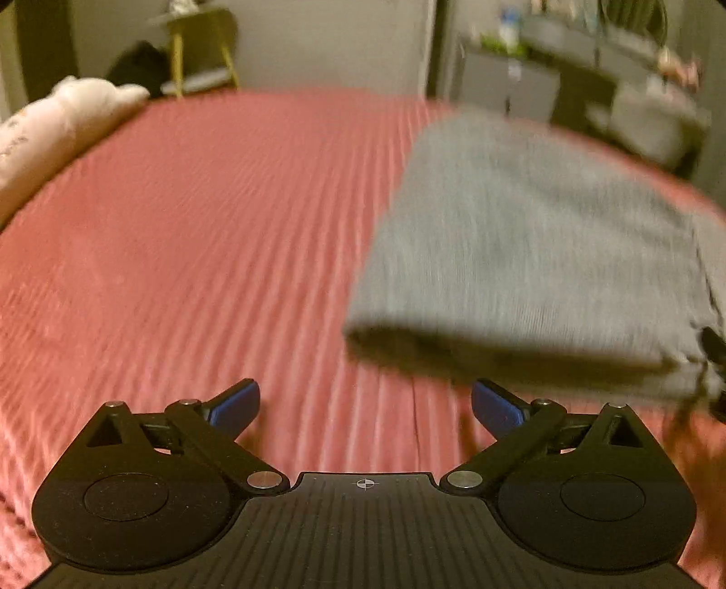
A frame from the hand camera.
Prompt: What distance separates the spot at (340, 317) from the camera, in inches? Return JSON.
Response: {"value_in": 8.3}

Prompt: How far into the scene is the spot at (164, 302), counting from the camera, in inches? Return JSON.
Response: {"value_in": 8.3}

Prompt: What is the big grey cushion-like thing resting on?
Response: It is resting on the red ribbed bedspread.

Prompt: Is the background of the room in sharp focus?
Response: No, the background looks soft and blurry.

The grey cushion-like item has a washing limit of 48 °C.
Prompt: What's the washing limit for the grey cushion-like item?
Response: 48 °C

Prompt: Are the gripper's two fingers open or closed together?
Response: The two fingers are open, with a wide gap between them.

